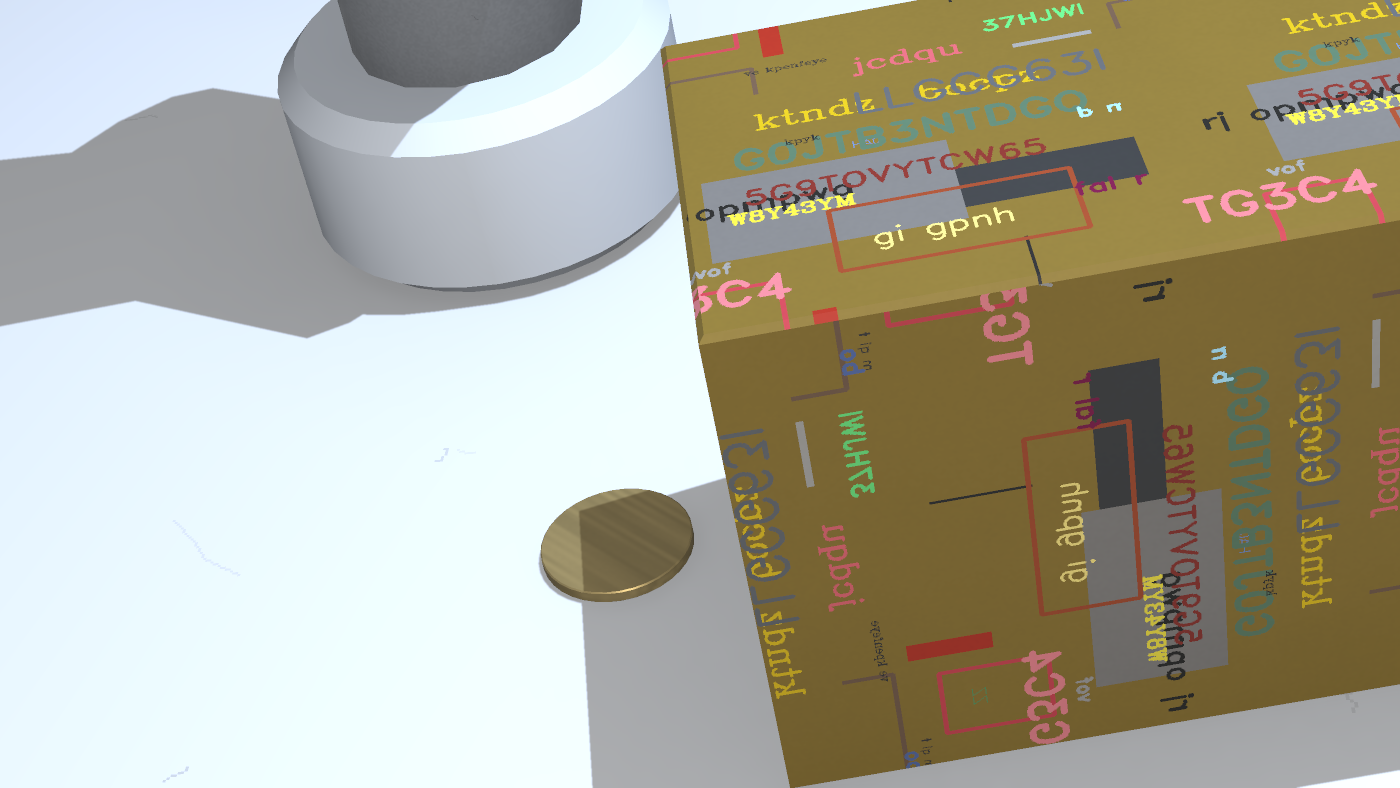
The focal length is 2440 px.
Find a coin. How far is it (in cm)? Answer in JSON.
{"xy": [617, 545], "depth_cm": 36.4}
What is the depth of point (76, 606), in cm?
37.7
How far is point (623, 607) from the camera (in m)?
0.357
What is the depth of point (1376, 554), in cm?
30.5
